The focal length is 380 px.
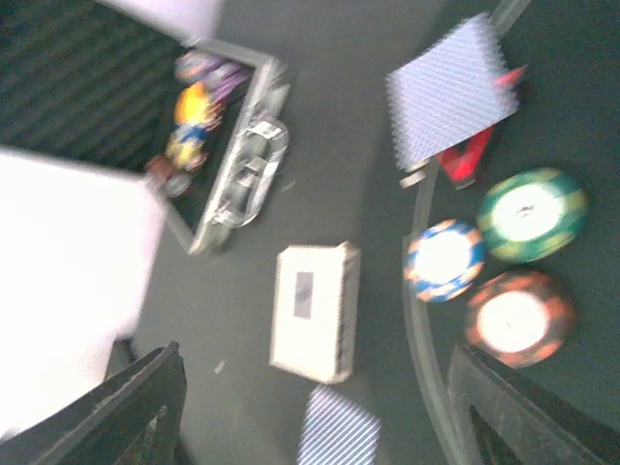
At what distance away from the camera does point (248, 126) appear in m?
0.36

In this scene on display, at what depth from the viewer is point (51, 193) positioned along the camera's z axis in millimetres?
523

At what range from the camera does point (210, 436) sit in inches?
15.29

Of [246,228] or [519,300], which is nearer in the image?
[519,300]

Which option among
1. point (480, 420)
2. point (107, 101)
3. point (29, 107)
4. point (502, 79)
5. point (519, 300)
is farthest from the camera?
point (107, 101)

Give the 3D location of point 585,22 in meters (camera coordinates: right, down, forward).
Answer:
(0.139, -0.105, 0.187)

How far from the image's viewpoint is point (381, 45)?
0.29 m

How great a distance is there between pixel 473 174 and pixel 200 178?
0.33 meters

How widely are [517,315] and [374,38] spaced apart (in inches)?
9.07

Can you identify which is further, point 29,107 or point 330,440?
point 29,107

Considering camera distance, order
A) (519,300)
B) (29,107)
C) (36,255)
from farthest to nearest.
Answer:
(36,255) → (29,107) → (519,300)

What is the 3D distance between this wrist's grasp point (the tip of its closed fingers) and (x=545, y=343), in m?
0.13

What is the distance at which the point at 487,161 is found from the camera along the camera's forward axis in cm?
21.3

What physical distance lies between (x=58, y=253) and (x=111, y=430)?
59.0 cm

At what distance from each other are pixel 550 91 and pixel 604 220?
2.84 inches

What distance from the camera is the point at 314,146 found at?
332 mm

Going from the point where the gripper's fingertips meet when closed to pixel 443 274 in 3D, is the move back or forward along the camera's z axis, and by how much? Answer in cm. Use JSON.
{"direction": "forward", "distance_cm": 12.0}

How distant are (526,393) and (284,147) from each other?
0.32 m

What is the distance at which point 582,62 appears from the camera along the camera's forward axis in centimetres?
18.5

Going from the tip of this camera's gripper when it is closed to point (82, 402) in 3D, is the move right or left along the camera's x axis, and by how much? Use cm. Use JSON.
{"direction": "left", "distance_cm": 4.1}

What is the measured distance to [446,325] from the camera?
21.7cm

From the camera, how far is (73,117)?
0.46 m

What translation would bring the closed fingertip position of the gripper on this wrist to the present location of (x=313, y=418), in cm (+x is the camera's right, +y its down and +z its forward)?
(0.3, 10.6, 19.1)

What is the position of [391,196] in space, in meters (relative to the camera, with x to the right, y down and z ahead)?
(0.059, -0.026, 0.260)

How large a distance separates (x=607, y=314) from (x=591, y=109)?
9.6cm

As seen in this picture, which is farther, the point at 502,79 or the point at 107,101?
the point at 107,101

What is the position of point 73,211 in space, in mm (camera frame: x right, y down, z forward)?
(-339, -32, 546)
